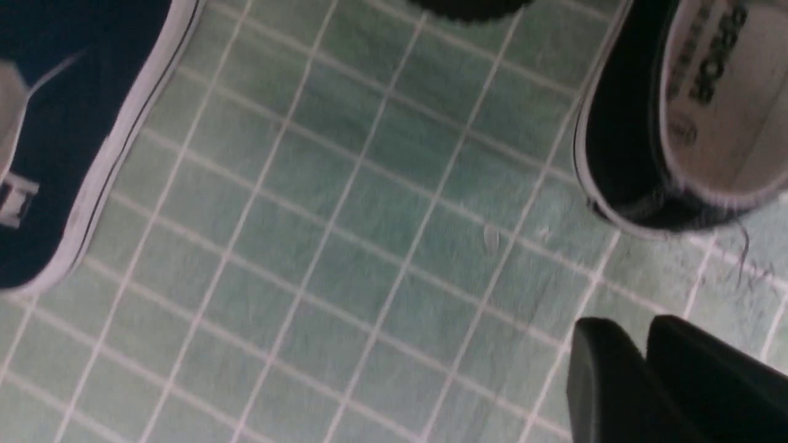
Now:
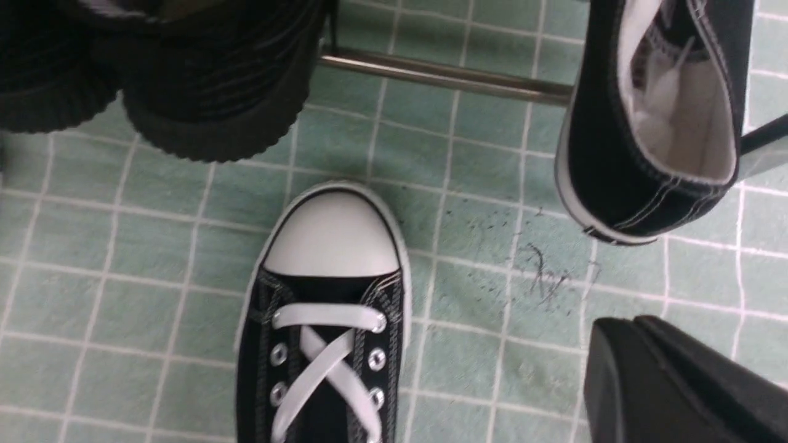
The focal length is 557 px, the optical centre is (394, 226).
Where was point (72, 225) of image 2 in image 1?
[266, 58]
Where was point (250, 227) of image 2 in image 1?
[437, 112]
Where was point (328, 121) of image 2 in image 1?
[555, 17]
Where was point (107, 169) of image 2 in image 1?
[312, 9]
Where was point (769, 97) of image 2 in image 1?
out of view
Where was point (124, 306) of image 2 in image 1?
[295, 154]
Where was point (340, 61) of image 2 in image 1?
out of view
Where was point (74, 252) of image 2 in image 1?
[261, 86]
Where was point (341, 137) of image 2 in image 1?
[564, 39]
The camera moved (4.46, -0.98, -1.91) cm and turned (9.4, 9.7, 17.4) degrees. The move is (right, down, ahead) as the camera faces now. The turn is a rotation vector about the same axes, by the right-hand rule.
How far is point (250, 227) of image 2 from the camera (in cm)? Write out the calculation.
In image 1: (437, 112)
Lens distortion: small
Without the rotation = (437, 112) rotated by (-9.4, -9.7, -17.4) degrees = (322, 210)
Shift in x = 322 - 250 = 72 px
Pixels from centre = 322 - 394 = -72 px
Depth = (focal length * move right - pixels from centre * move ahead) / shift = (557 * 4.46 - (-72) * (-1.91)) / 72 = (2484.22 - 137.52) / 72 = 2346.7 / 72 = 32.6 cm
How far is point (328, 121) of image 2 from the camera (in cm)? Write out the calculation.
In image 1: (555, 17)
Lens distortion: small
Without the rotation = (555, 17) rotated by (-9.4, -9.7, -17.4) degrees = (402, 97)
Shift in x = 402 - 328 = 74 px
Pixels from centre = 402 - 394 = 8 px
Depth = (focal length * move right - pixels from centre * move ahead) / shift = (557 * 4.46 - 8 * (-1.91)) / 74 = (2484.22 - (-15.28)) / 74 = 2499.5 / 74 = 33.8 cm
